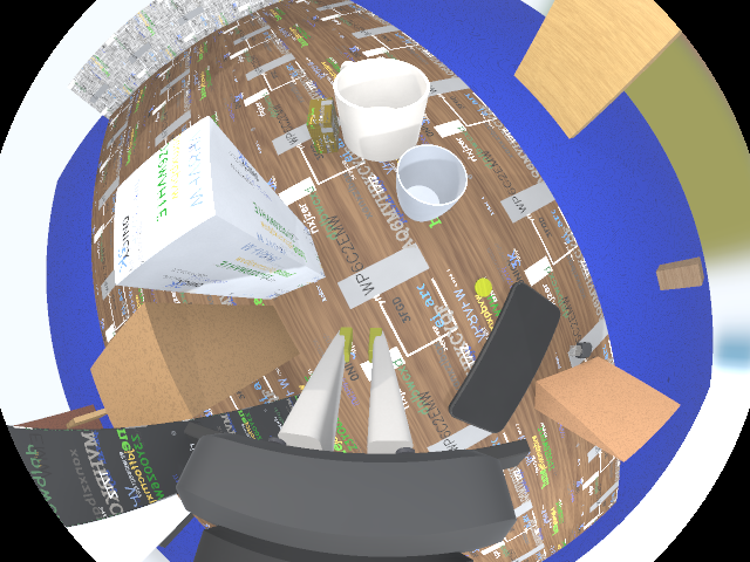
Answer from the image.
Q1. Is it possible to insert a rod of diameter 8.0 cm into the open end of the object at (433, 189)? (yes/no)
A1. no

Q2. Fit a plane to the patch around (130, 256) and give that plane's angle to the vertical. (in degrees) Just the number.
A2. 90

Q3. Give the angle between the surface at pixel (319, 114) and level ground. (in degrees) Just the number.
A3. 0

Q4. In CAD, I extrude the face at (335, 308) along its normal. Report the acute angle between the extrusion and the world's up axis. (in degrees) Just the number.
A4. 0

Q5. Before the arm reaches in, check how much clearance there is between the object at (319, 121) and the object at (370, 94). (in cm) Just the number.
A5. 0.4

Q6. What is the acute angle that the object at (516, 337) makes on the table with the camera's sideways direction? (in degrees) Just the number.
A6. 60

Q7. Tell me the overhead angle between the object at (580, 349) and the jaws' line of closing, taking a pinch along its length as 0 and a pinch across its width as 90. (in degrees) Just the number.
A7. 5

